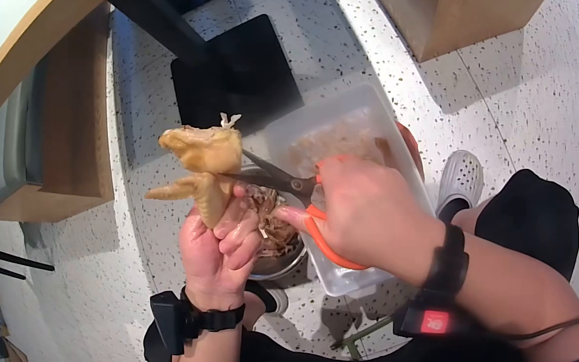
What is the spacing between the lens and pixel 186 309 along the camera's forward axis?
284 mm

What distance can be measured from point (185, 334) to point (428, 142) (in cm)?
72.9

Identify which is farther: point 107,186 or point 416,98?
point 107,186

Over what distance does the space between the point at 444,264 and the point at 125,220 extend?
102.0 centimetres

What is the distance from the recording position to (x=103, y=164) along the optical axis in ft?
3.15

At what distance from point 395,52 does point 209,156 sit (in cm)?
74.3

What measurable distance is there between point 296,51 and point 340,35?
0.471 ft

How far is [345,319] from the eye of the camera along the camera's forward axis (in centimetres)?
76.7

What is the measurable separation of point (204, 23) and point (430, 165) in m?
0.90

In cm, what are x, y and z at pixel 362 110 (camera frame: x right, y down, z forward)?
(13.6, -12.9, 53.8)

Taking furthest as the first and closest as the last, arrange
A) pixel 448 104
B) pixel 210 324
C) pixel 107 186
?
pixel 107 186
pixel 448 104
pixel 210 324

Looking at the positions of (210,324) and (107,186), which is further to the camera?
(107,186)

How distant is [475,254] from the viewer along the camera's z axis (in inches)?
9.23

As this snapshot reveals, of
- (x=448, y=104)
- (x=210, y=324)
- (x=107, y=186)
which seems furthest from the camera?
(x=107, y=186)

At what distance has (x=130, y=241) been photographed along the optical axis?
944mm

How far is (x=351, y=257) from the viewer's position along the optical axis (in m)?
0.28

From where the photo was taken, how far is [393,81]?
0.79 meters

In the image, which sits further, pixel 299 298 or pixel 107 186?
pixel 107 186

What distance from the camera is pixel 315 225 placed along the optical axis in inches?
11.37

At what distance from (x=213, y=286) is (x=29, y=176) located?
66.5cm

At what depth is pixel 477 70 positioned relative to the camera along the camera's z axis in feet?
2.37

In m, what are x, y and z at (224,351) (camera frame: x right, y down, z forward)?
(-0.076, 0.197, 0.305)

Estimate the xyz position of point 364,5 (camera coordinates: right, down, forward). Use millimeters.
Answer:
(236, -549, 817)
